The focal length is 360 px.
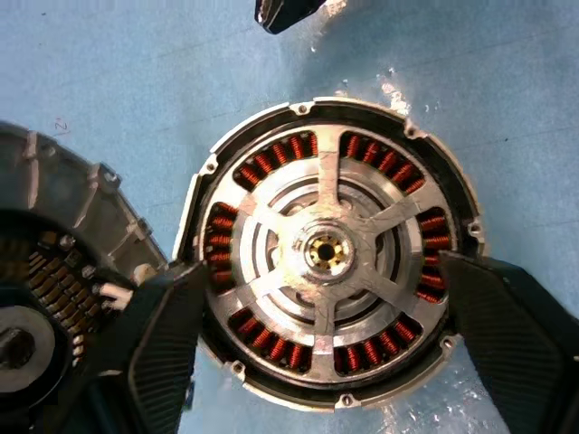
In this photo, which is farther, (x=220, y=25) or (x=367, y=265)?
(x=220, y=25)

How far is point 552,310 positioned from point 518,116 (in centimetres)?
9.8

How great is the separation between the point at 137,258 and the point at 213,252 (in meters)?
0.025

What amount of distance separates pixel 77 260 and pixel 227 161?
49 mm

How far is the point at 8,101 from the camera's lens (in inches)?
8.04

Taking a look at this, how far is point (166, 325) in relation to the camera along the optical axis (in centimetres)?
7.1

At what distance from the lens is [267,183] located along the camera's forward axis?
0.105m

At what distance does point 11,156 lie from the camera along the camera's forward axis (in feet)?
0.274

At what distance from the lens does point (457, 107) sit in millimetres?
141

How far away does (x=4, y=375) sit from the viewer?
0.082 meters

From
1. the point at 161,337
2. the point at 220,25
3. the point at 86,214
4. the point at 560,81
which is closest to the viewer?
the point at 161,337

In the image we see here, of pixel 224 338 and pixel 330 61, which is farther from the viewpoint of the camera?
pixel 330 61

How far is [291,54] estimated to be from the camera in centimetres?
16.0

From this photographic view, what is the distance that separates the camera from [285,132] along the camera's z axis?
0.103 metres

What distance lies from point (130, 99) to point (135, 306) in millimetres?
143

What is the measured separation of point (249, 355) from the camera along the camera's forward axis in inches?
4.01

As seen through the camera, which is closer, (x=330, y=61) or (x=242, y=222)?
(x=242, y=222)

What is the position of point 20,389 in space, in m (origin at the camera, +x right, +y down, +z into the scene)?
(-0.064, 0.041, 0.084)

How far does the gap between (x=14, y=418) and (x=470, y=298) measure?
111 millimetres

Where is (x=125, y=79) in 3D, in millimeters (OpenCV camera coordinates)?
(-84, -72, 181)

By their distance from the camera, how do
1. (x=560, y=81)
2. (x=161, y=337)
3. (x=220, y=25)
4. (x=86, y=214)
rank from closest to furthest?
(x=161, y=337) < (x=86, y=214) < (x=560, y=81) < (x=220, y=25)

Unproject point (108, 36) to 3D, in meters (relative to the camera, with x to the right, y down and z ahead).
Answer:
(-0.096, -0.097, 0.185)

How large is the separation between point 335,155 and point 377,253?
1.18 inches
